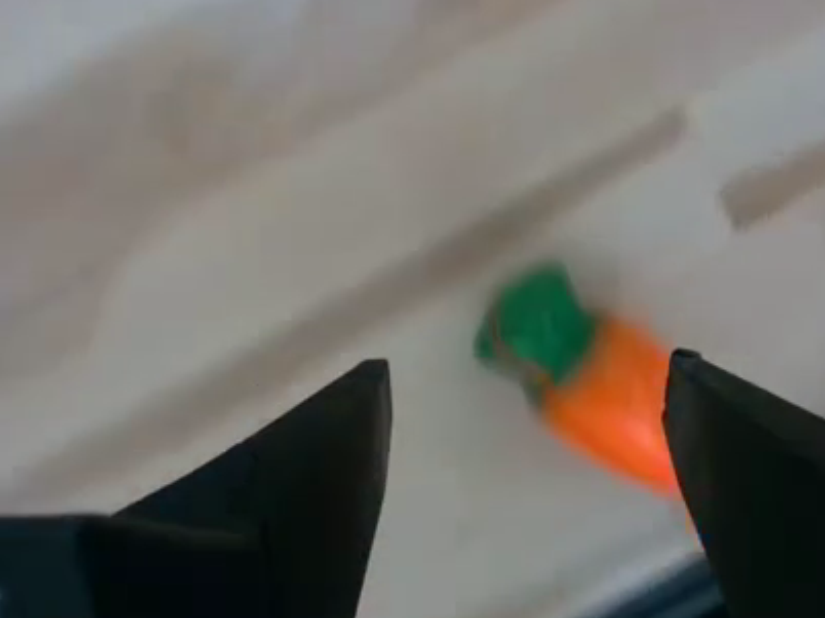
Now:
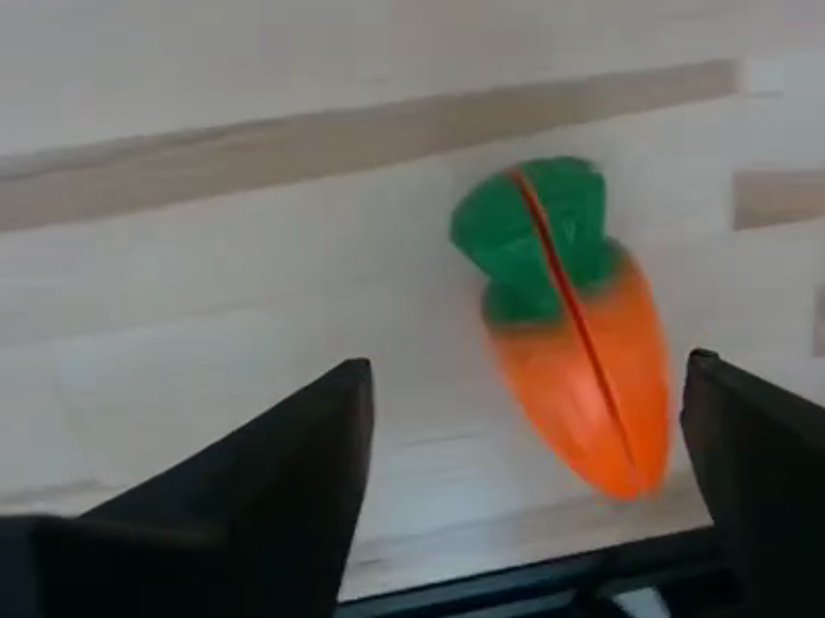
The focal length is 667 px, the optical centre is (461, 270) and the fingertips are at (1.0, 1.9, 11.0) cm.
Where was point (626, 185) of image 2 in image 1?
[631, 236]
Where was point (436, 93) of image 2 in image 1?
[449, 230]
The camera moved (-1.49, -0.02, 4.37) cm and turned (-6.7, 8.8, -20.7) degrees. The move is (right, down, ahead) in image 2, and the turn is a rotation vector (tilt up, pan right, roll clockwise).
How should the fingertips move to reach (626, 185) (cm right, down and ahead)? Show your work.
Match in image 1: (631, 236)
Lens distortion: small
With the camera's turn undone = (631, 236) rotated by (6.7, -8.8, 20.7) degrees = (543, 204)
Shift in x = 543 - 626 = -83 px
Pixels from centre = 543 - 461 = 82 px
Depth = (focal length · move right - pixels from centre · move ahead) / shift = (667 · (-1.49) - 82 · 4.37) / (-83) = (-993.83 - 358.34) / (-83) = -1352.17 / (-83) = 16.3 cm
Right of the camera = (x - centre x) · depth / focal length = (626 - 461) · 16.3 / 667 = 4.0 cm
Down from the camera = (y - centre y) · depth / focal length = (185 - 270) · 16.3 / 667 = -2.1 cm
Offset = (right, down, depth) - fingertips = (4.0, -2.1, 16.3) - (1.0, 1.9, 11.0) = (3.0, -4.0, 5.3) cm
Between the fingers? no
